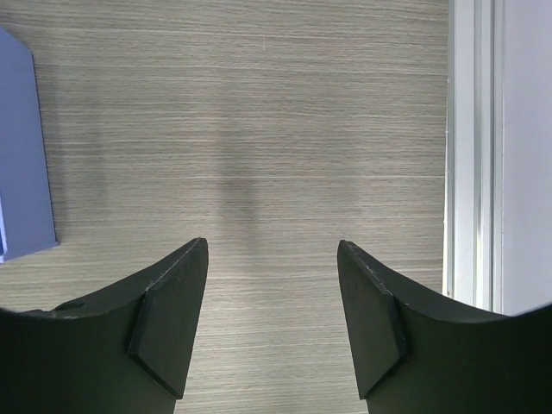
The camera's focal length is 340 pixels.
Assess if point (98,395) is at a larger distance from the camera than point (460,238). Answer yes or no. -> no
Can you tell if point (244,323) is more than 200 millimeters away from the camera? Answer yes or no. -> yes
How far away does point (260,14) sit from the point where this was shot (millimetres)? Roughly is fine. -> 301 millimeters
How far is it from point (264,360) over to point (442,51) (millimetres)? Roughly is fine. -> 338 millimeters
